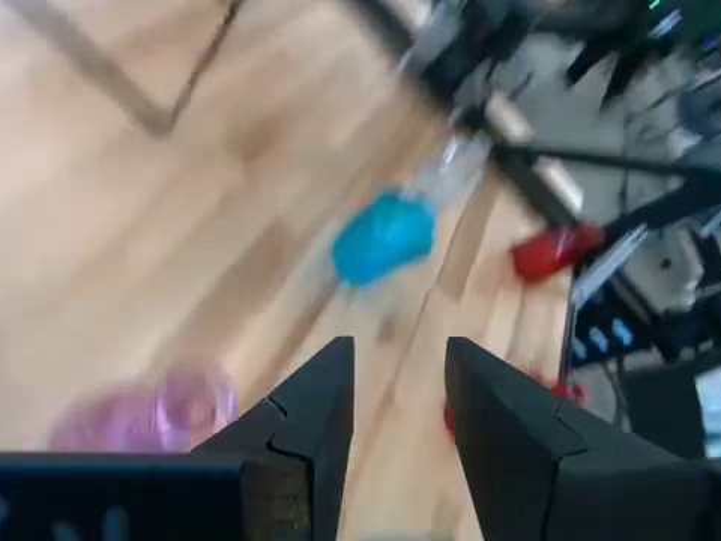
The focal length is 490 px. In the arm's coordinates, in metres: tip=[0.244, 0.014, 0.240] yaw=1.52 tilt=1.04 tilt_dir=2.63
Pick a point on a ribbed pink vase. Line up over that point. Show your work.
Ribbed pink vase: pixel (173, 406)
Spot straight below the gripper: (118, 483)
Gap right in the image ~ -0.016 m (as if seen from straight overhead; perspective puts the point's pixel right of the landing spot)
Gap up in the image ~ 0.012 m
Image right, in the arm's axes = (cos(yaw), sin(yaw)) = (cos(1.52), sin(1.52)) = (0.051, 0.999)
Image up, in the arm's axes = (-sin(yaw), cos(yaw)) = (-0.999, 0.051)
Move = gap right * image right + gap up * image up = -0.016 * (0.051, 0.999) + 0.012 * (-0.999, 0.051) = (-0.013, -0.015) m
Goal = tip + move = (0.244, 0.014) + (-0.013, -0.015) = (0.231, -0.001) m
Length of the move = sqrt((-0.013)**2 + (-0.015)**2) = 0.01985 m
Lined up already (within 0.02 m)? 0.01985 < 0.02, so yes
